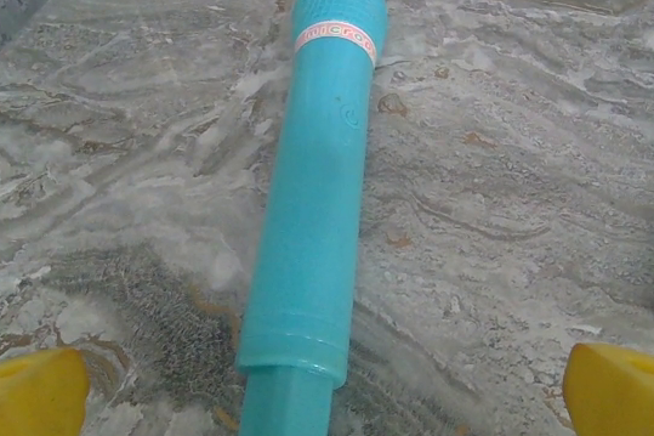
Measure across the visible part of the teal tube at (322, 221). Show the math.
Real size ≈ 3.1 cm
Edges: (265, 215), (358, 226)
Apparent size = √((358 - 265)² + (226 - 215)²) = 94 px
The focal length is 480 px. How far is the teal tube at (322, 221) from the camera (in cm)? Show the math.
Depth = focal length · real size / apparent size = 480 · 3.1 / 94 = 15.8 cm
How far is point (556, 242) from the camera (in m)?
0.172
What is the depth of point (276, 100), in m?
0.233
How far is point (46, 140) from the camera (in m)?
0.231
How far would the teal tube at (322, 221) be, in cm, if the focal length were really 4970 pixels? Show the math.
Depth = focal length · real size / apparent size = 4970 · 3.1 / 94 = 163.9 cm
